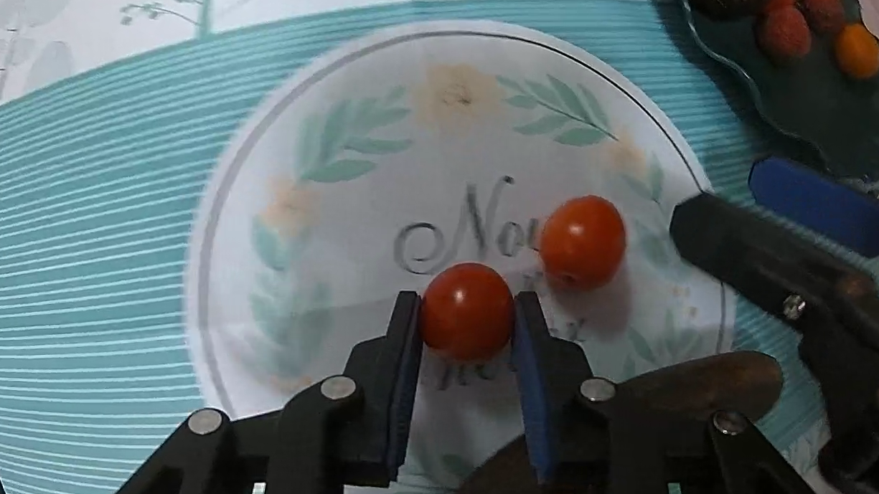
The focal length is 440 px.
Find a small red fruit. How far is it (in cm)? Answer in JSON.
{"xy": [583, 234], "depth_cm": 12.4}
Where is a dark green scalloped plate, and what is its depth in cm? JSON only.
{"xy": [811, 102], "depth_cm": 18.9}
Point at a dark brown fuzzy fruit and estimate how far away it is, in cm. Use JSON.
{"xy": [783, 31], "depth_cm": 17.1}
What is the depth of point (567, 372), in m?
0.08
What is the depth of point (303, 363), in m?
0.12
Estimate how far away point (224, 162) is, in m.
0.13
